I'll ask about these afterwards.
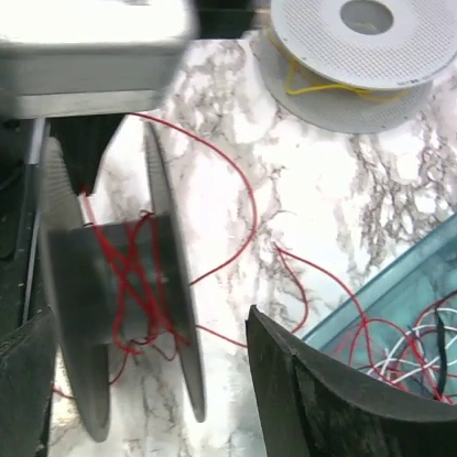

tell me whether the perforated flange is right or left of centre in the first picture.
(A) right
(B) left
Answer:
A
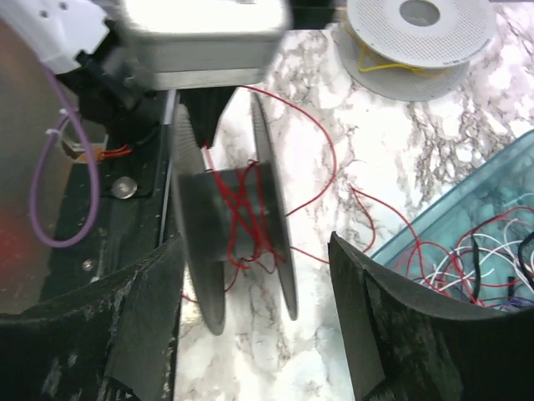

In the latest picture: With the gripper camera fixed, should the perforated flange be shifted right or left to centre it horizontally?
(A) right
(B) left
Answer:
B
